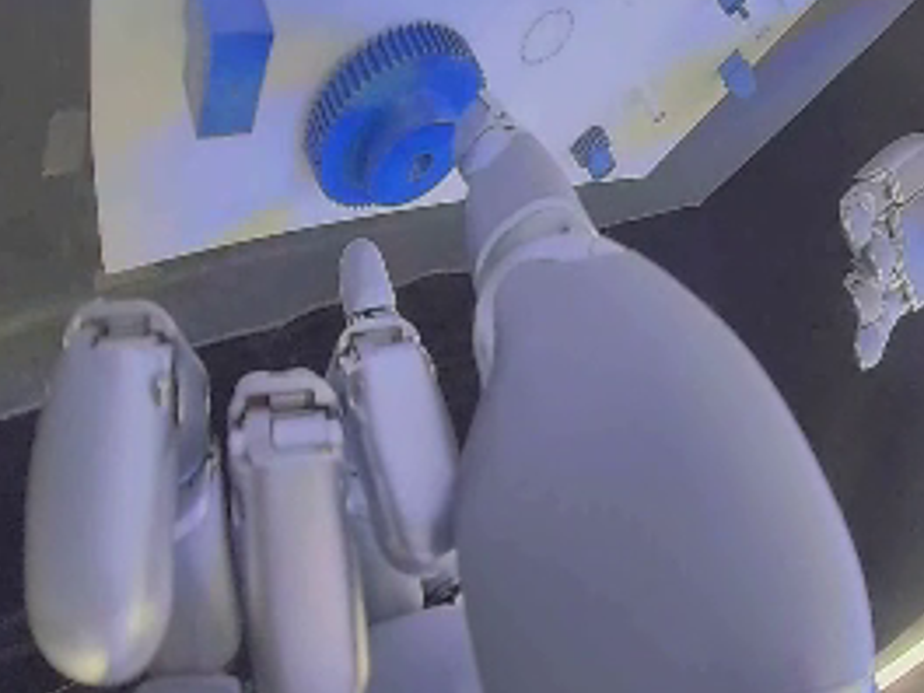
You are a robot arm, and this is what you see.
The span of the small blue gear from edge to edge is 0.05 meters.
